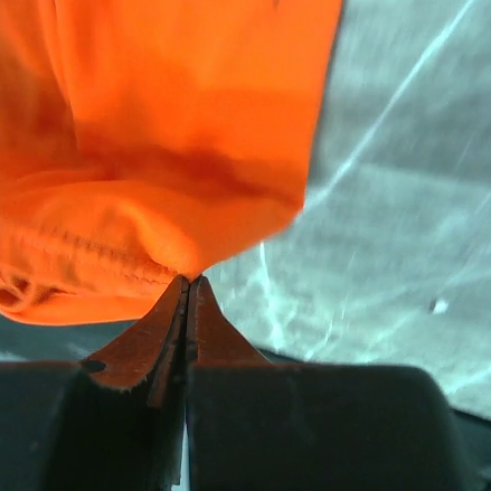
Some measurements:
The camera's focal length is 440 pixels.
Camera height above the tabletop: 0.177m
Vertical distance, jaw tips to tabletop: 0.079m
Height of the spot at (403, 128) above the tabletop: 0.000m
